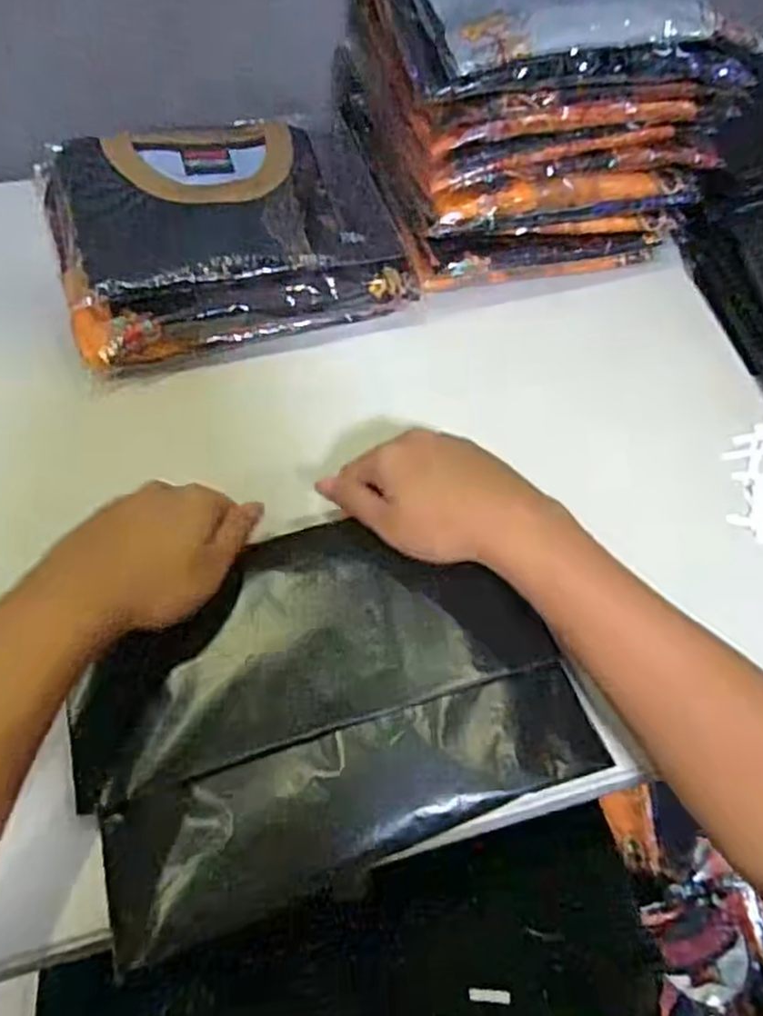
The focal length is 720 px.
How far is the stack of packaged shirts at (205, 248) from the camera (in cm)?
58.8
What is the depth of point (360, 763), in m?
0.408
